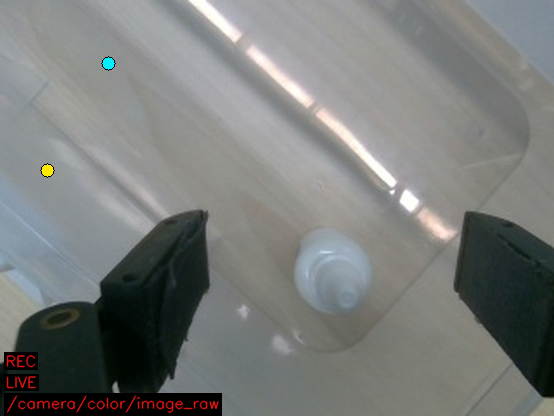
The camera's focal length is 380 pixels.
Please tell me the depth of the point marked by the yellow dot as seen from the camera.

It's roughly 0.205 m from the lens.

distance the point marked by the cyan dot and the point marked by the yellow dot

Approximately 0.065 m.

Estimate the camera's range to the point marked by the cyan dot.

It's roughly 0.202 m from the lens.

